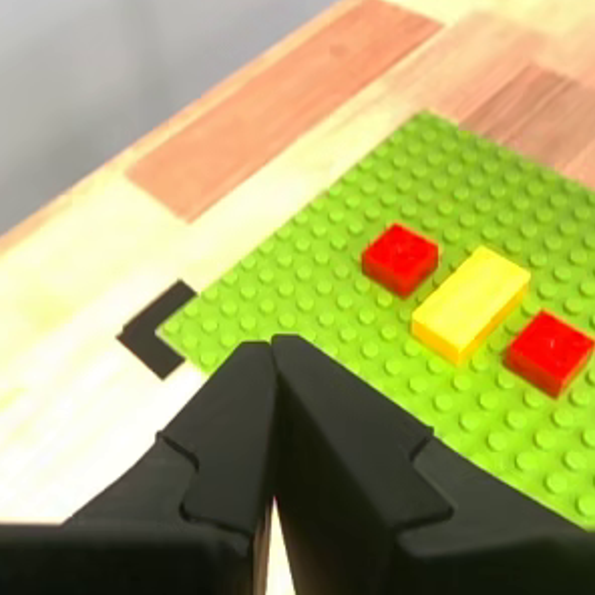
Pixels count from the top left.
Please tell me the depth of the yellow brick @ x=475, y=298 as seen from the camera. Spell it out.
Four hundred thirty-one millimetres.
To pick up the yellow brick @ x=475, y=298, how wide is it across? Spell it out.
Thirty-six millimetres.
